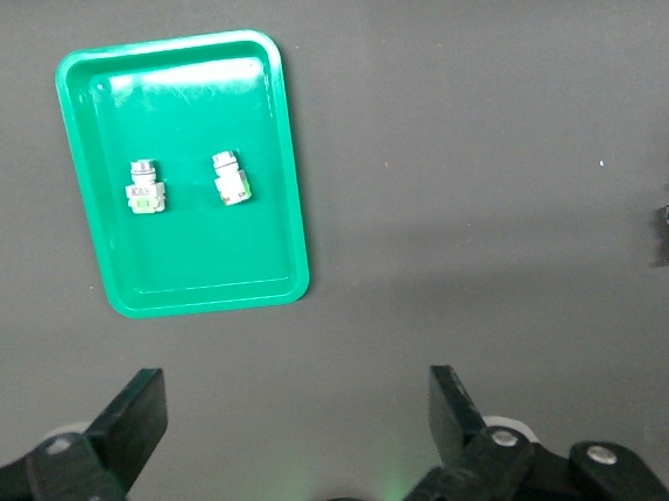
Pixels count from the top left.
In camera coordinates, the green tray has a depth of 54.8 cm.
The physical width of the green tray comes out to 26.2 cm.
